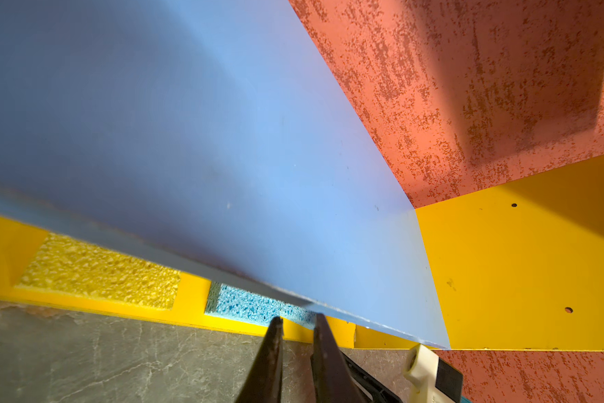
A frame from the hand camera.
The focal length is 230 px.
Q: How far do the fingertips need to slide left or right to match up with the blue sponge at (236, 304)?
(A) left 5.4 centimetres
(B) right 5.4 centimetres
A: A
Q: I need the approach-axis distance from the fingertips to the blue sponge at (236, 304).
(A) 4.8 centimetres
(B) 7.6 centimetres
(C) 12.2 centimetres
(D) 3.0 centimetres
A: B
Q: Where does the blue board at (284, 199) lie vertically with respect to the gripper's line of approach, according to the wrist camera?
(A) down 4.0 centimetres
(B) up 4.0 centimetres
A: B
Q: Is the yellow sponge at (73, 267) less than 20 centimetres from the gripper's fingertips?
(A) Yes
(B) No
A: A
